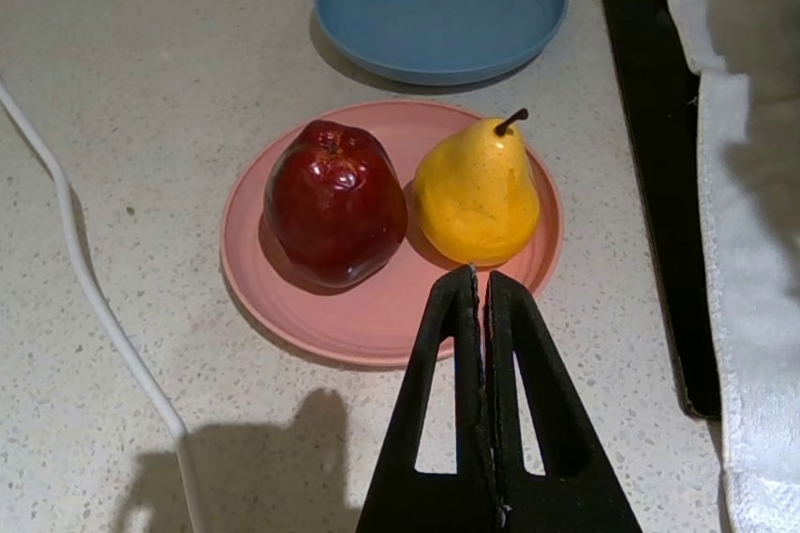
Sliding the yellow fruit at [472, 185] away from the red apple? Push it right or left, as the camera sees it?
right

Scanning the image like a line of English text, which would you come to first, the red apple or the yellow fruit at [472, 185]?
the red apple

